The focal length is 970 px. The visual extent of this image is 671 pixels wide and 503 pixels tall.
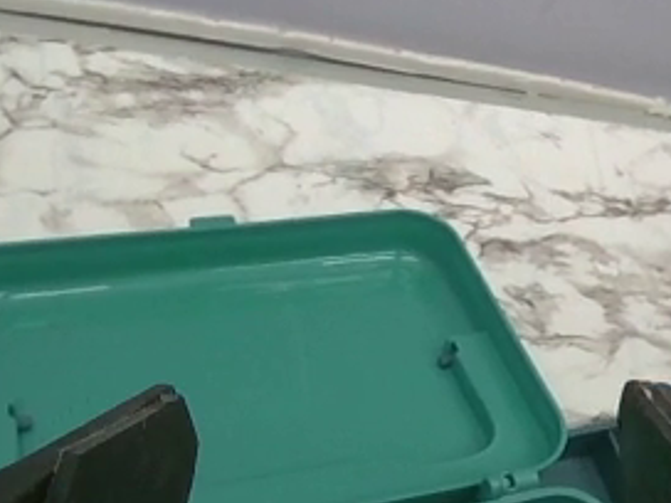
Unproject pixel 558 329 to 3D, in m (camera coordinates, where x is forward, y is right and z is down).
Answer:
(0.533, 0.126, 0.044)

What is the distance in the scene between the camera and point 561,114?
0.648 meters

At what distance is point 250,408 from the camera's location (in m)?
0.377

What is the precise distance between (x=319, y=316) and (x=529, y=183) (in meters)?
0.233

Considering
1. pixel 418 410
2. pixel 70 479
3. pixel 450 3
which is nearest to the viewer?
pixel 70 479

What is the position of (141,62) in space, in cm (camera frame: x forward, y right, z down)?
(60.7, -11.5, -11.4)

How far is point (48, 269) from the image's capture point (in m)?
0.410

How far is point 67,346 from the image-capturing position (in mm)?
389

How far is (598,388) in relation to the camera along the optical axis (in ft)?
1.680

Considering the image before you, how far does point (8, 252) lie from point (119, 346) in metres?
0.060

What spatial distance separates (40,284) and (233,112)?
0.710 ft

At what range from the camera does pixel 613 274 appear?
565 mm

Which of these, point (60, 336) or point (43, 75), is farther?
point (43, 75)

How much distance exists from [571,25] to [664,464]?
0.563m

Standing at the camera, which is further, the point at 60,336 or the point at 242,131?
the point at 242,131

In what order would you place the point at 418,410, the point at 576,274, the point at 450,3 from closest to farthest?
the point at 418,410, the point at 576,274, the point at 450,3

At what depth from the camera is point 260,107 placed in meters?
0.601

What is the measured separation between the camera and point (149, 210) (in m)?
0.537

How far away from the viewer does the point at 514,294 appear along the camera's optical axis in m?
0.543

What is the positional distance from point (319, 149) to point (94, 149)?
0.127 m

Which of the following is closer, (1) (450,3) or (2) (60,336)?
(2) (60,336)

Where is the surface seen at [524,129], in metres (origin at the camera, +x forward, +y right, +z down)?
(0.631, 0.125, -0.080)

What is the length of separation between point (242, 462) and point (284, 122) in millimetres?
287
